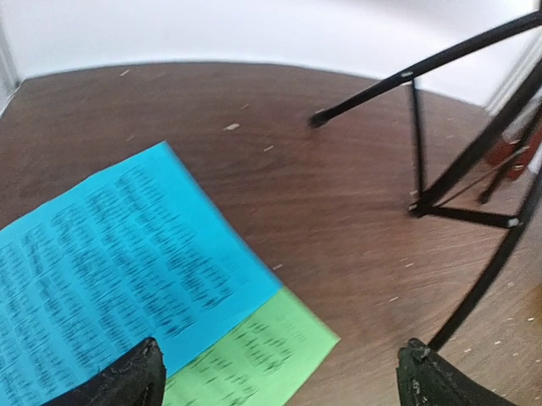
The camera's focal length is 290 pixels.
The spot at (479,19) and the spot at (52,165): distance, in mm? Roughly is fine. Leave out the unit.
833
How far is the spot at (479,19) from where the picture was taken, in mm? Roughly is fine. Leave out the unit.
433
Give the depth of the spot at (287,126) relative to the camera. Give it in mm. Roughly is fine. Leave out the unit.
365
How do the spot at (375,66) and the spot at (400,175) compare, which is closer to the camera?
spot at (400,175)
